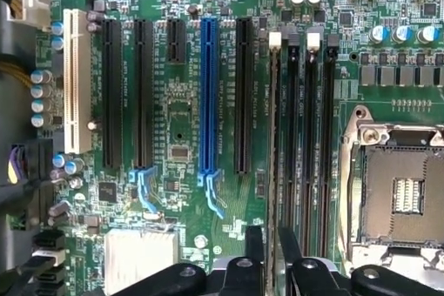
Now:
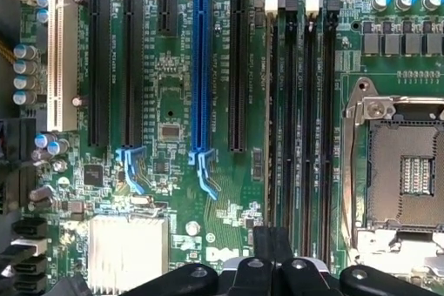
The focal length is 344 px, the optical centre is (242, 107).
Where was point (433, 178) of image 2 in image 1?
[423, 199]
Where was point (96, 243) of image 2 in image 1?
[111, 255]
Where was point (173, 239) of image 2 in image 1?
[183, 251]
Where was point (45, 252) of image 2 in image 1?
[64, 262]
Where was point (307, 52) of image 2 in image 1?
[308, 82]
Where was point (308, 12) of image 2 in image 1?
[309, 47]
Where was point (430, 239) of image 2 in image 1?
[418, 254]
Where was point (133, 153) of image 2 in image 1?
[146, 174]
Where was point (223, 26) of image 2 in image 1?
[229, 55]
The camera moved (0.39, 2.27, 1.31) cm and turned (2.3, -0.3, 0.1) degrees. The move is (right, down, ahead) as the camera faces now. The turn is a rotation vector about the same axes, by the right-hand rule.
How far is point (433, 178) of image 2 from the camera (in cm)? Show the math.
In image 1: (423, 199)
Lens distortion: small
Without the rotation = (423, 199) rotated by (-2.3, 0.3, -0.1) degrees = (428, 214)
Shift in y = 214 - 178 = 36 px
Pixels from centre = 214 - 107 = 107 px
Depth = (focal length * move down - pixels from centre * move ahead) / shift = (344 * 2.27 - 107 * 1.31) / 36 = (780.88 - 140.17) / 36 = 640.71 / 36 = 17.8 cm
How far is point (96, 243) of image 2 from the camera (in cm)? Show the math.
In image 1: (111, 255)
Lens distortion: small
Without the rotation = (111, 255) rotated by (-2.3, 0.3, -0.1) degrees = (111, 272)
Shift in y = 272 - 243 = 29 px
Pixels from centre = 272 - 107 = 165 px
Depth = (focal length * move down - pixels from centre * move ahead) / shift = (344 * 2.27 - 165 * 1.31) / 29 = (780.88 - 216.15) / 29 = 564.73 / 29 = 19.5 cm
